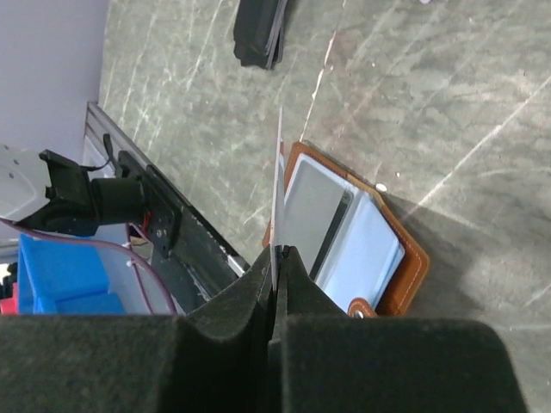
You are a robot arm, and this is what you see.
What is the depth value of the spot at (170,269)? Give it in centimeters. 48.4 centimeters
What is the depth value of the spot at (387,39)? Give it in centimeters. 23.5 centimeters
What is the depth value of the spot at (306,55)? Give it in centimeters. 28.9 centimeters
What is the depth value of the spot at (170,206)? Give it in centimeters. 46.8 centimeters
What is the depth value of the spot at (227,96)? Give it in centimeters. 37.5 centimeters
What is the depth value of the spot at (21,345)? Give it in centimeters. 3.3 centimeters
